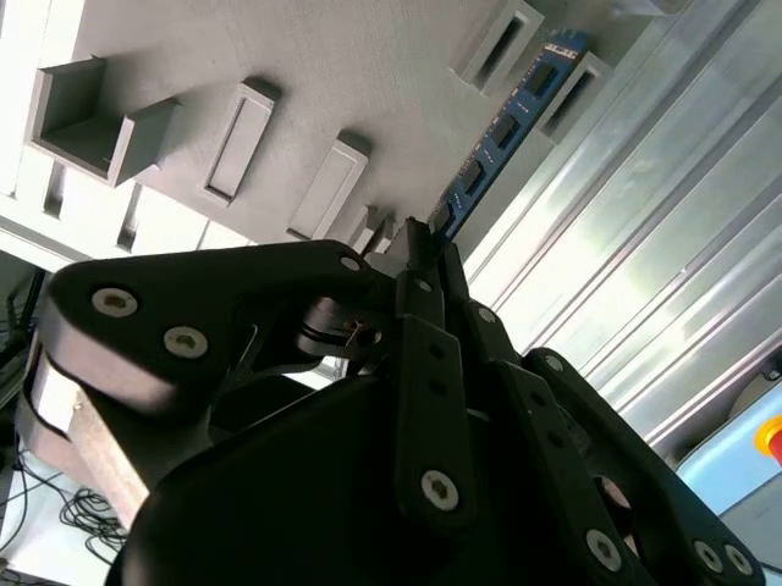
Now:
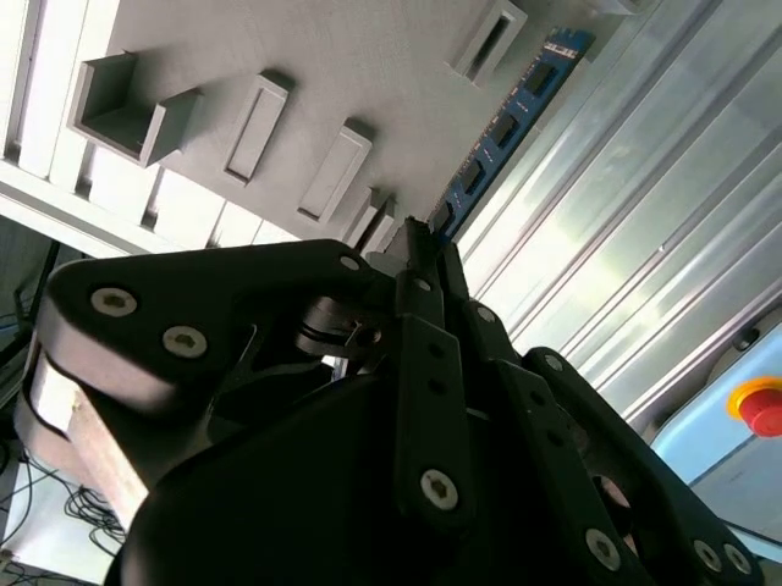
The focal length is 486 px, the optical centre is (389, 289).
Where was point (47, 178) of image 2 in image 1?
[12, 195]
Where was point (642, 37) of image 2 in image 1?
[670, 40]
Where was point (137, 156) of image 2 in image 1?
[104, 175]
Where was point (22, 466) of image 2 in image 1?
[17, 474]
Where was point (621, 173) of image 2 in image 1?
[643, 189]
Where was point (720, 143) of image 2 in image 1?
[753, 157]
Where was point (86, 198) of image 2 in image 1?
[56, 216]
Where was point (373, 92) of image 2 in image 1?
[369, 101]
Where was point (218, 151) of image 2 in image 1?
[197, 167]
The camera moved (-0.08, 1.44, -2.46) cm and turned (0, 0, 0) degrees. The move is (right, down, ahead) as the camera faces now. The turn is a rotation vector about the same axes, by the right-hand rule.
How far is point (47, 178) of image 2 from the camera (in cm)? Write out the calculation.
In image 1: (12, 195)
Lens distortion: small
Corrected for the turn = (12, 195) rotated by (0, 0, 0) degrees = (12, 195)
Parallax in x = 12 - 47 = -35 px
Pixels from centre = 12 - 389 = -377 px
Depth = (focal length * move right - pixels from centre * move ahead) / parallax = (486 * (-0.08) - (-377) * (-2.46)) / (-35) = (-38.88 - 927.42) / (-35) = -966.3 / (-35) = 27.6 cm
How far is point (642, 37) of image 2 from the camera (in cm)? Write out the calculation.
In image 1: (670, 40)
Lens distortion: small
Corrected for the turn = (670, 40) rotated by (0, 0, 0) degrees = (670, 40)
Parallax in x = 670 - 642 = 28 px
Pixels from centre = 670 - 389 = 281 px
Depth = (focal length * move right - pixels from centre * move ahead) / parallax = (486 * (-0.08) - 281 * (-2.46)) / 28 = (-38.88 - (-691.26)) / 28 = 652.38 / 28 = 23.3 cm
